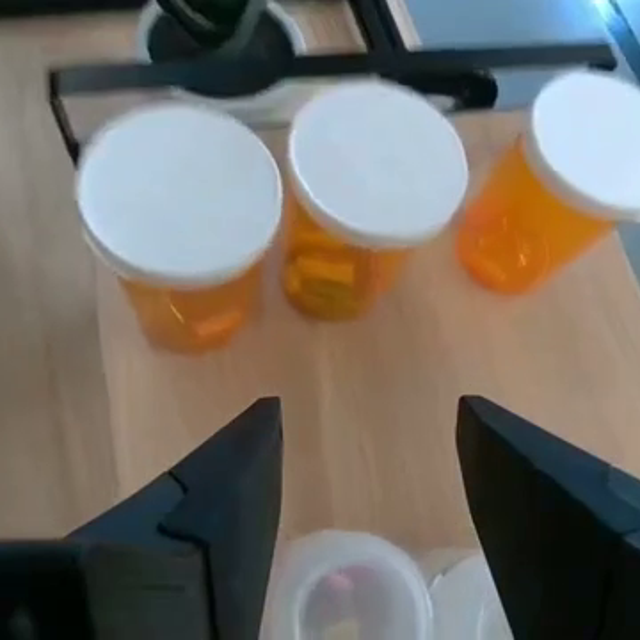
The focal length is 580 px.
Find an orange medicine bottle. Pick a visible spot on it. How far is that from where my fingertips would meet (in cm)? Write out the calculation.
Where the fingertips would meet: at (379, 418), depth ~ 10.9 cm
Orange medicine bottle: at (587, 175), depth ~ 14.8 cm
Forward = object depth - fingertip depth = 14.8 - 10.9 = 3.9 cm
Right of the fingertips ~ 5.8 cm
Down from the fingertips ~ -5.6 cm
Straight-line distance = sqrt(forward**2 + right**2 + down**2) = sqrt(3.9**2 + 5.8**2 + (-5.6)**2) = 9.0 cm
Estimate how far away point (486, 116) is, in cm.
23.4
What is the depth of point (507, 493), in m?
0.083
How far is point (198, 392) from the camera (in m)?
0.177
